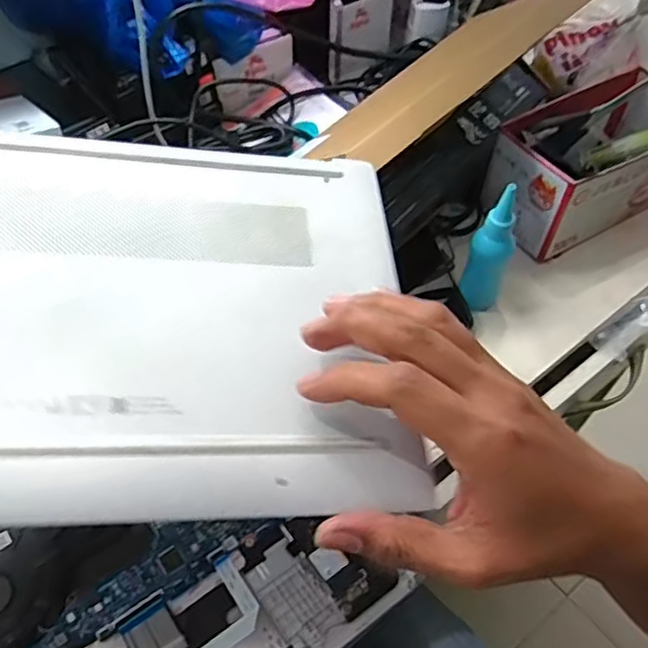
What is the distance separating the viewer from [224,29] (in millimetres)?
593

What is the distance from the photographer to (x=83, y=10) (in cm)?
58.6

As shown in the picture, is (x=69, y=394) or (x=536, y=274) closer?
(x=69, y=394)

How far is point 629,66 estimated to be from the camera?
0.652 meters

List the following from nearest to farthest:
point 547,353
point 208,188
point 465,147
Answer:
point 208,188 < point 547,353 < point 465,147

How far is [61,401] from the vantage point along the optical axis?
27.1 cm

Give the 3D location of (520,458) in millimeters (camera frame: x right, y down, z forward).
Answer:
(82, 58, 255)

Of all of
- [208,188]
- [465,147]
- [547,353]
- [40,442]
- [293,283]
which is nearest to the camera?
[40,442]

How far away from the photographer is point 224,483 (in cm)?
26.5

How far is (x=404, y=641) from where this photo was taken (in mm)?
539

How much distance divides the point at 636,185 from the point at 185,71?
0.425m

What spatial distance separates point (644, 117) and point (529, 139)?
173mm

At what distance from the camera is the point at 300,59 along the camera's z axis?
68.3cm

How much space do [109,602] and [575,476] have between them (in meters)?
0.301

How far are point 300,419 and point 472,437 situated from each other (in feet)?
0.263

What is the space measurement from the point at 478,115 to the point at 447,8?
177 mm

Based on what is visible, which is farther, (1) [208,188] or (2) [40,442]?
(1) [208,188]

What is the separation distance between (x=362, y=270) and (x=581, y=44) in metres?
0.477

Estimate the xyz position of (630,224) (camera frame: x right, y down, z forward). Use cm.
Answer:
(30.0, -9.3, 62.5)

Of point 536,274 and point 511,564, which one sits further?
point 536,274

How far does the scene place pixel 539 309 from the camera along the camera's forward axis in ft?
1.856

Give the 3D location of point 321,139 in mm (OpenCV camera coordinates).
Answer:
(-3, -155, 553)

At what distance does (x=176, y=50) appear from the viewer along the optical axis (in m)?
0.558
